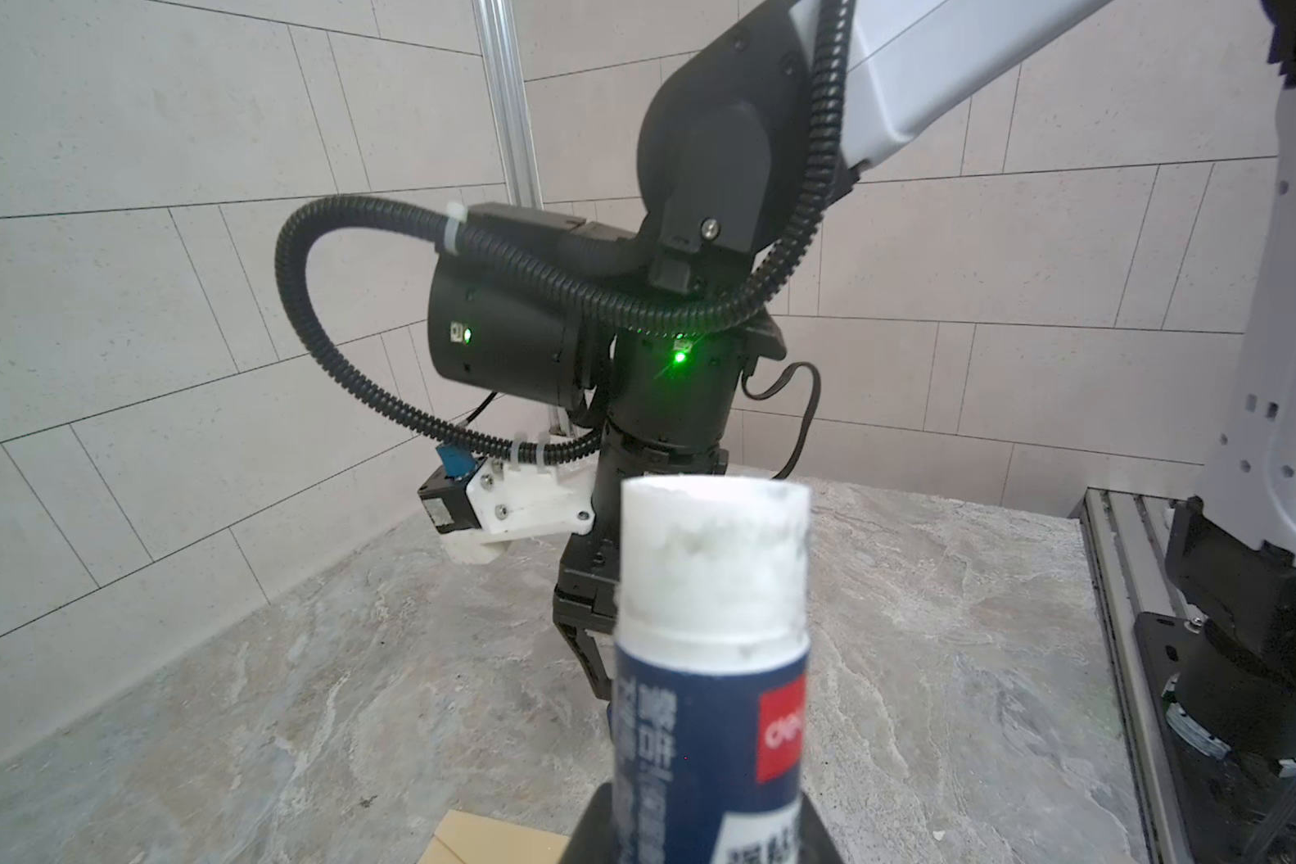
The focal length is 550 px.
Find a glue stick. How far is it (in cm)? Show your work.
Pixel: (709, 636)
Edges: (612, 712), (803, 721)
Size in pixels = √((803 − 612)² + (721 − 712)²) = 191 px
Actual size ≈ 2.3 cm
Depth = focal length × actual size / size in pixels = 550 × 2.3 / 191 = 6.6 cm
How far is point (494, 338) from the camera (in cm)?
21.7
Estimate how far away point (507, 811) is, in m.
0.346
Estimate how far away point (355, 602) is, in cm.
53.4
